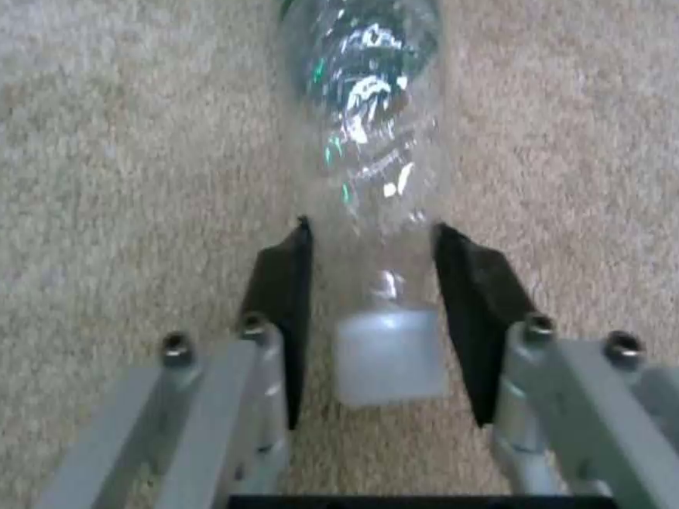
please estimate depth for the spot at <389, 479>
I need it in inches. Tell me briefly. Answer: The spot at <389, 479> has a depth from the camera of 5.2 inches.
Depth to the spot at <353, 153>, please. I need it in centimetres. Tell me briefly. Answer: Seen from the camera, the spot at <353, 153> lies at a depth of 12.3 centimetres.
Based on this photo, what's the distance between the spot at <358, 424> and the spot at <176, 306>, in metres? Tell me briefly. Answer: A string stretched from the spot at <358, 424> to the spot at <176, 306> would measure 0.070 metres.
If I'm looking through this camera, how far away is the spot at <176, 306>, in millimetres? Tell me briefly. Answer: The distance between the lens and the spot at <176, 306> is 127 millimetres.
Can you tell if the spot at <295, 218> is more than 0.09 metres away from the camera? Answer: Yes
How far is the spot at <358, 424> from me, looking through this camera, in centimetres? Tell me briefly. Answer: The distance from the camera to the spot at <358, 424> is 13.4 centimetres.
